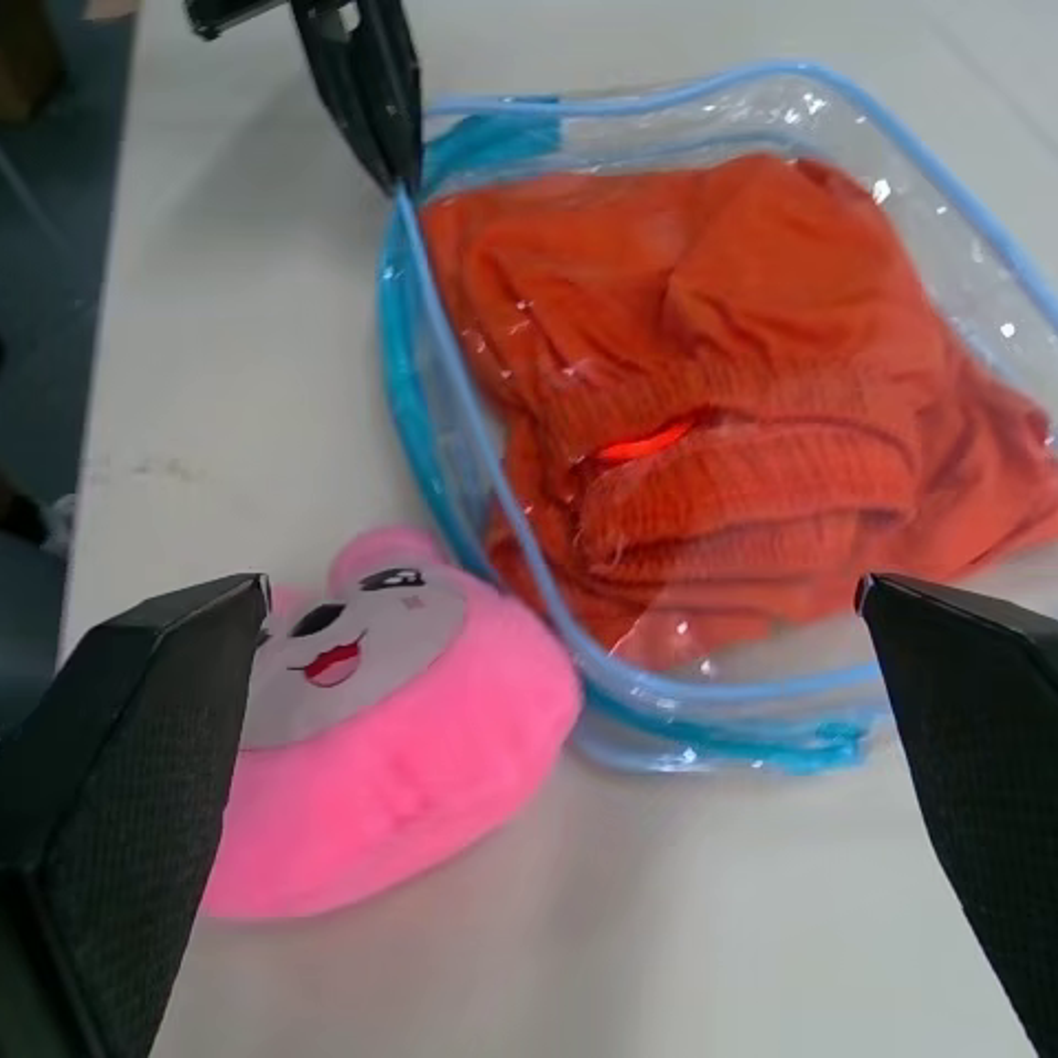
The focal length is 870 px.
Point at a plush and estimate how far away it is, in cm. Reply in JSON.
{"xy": [413, 695], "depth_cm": 16.7}
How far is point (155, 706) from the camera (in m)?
0.070
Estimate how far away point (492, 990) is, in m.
0.194
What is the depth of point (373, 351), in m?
0.311
